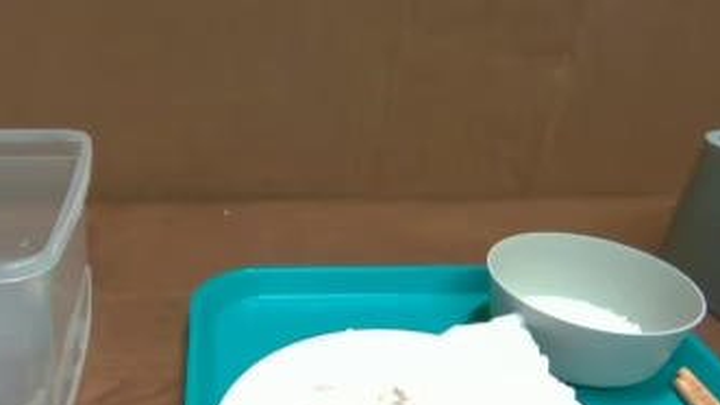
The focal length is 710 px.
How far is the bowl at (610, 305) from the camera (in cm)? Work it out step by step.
Physical size ≈ 11.4 cm
Edges: (514, 236), (664, 362)
Size in the image = √((664 - 514)² + (362 - 236)²) = 196 px
Distance = focal length × physical size / size in the image = 710 × 11.4 / 196 = 41.3 cm
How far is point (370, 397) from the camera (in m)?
0.31
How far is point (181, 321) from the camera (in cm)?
44.5
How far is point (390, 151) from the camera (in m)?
0.61
